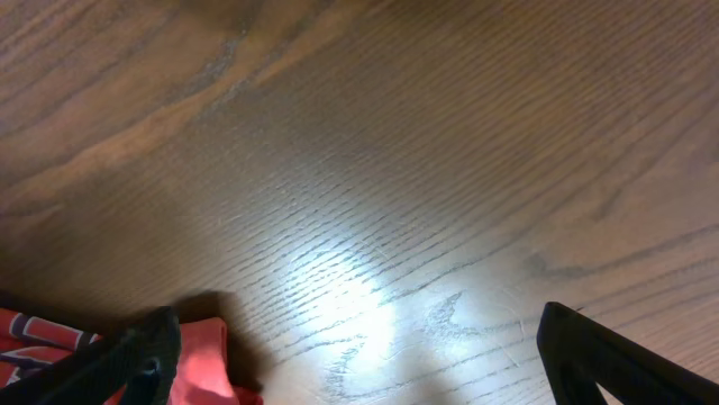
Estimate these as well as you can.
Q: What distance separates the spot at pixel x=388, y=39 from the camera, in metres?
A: 0.203 m
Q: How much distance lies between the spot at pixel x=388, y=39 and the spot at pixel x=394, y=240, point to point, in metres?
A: 0.120 m
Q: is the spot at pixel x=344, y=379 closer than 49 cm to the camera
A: Yes
